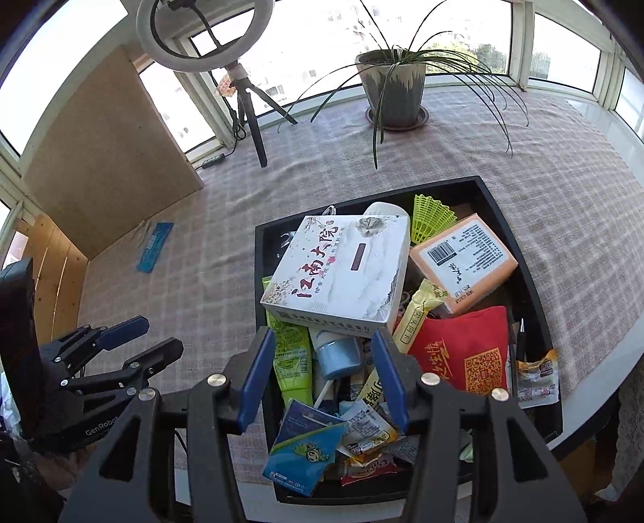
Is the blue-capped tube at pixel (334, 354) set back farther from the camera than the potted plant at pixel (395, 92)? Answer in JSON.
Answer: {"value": false}
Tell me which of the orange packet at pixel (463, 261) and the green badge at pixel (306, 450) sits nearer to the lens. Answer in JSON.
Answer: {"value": "green badge"}
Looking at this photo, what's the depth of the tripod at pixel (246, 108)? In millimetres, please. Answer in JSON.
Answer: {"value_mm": 385}
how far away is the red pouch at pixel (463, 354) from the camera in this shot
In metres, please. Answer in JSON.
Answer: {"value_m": 0.164}
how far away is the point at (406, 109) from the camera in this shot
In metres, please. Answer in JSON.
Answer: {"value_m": 0.372}
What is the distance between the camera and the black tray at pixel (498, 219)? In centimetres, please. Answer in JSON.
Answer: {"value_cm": 24.6}
